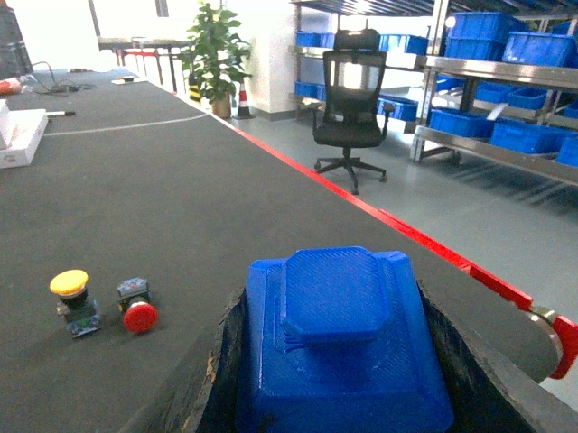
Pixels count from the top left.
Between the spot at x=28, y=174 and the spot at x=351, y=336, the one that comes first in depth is the spot at x=351, y=336.
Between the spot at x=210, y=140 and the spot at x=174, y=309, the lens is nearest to the spot at x=174, y=309.
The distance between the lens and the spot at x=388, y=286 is 3.4 in.
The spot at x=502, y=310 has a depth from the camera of 19.4 in.
